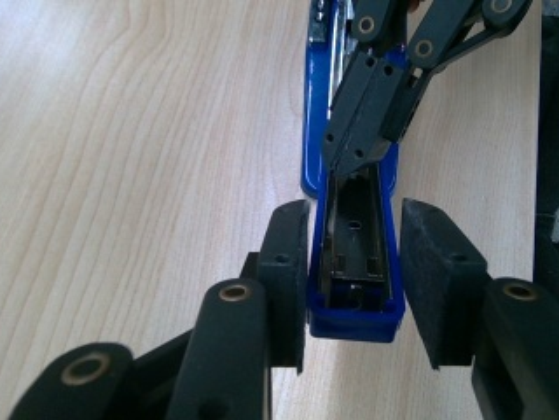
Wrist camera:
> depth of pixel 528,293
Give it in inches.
2.5 inches
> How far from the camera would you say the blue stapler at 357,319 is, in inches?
3.1 inches
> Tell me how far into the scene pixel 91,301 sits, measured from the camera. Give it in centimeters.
20.2 centimeters
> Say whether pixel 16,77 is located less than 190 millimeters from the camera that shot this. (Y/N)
N
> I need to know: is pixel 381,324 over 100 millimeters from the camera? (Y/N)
N
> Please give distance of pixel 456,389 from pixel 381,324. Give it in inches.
4.9 inches
